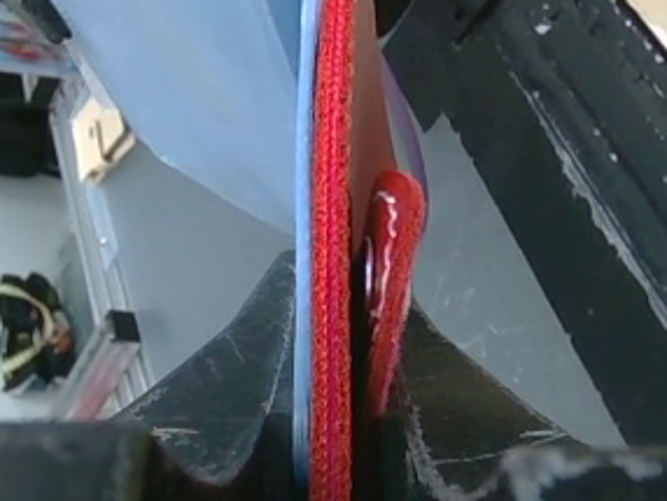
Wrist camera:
Question: Let me know the depth of the spot at 318,36. No need to be exact.
Answer: 4in

Question: Quick one: depth of the spot at 418,115? No need to be exact.
Answer: 20in

Question: Can you measure the spot at 264,364 to the spot at 73,131? No need to be exact.
Answer: 34in

Question: depth of the spot at 264,364
No need to be exact.
Answer: 4in

Question: I need the depth offset of the spot at 73,131 relative to the spot at 141,294, please. No need to be exact.
Answer: 5in

Question: Between the spot at 52,306 and the spot at 565,43, which is at greater depth?
Answer: the spot at 52,306

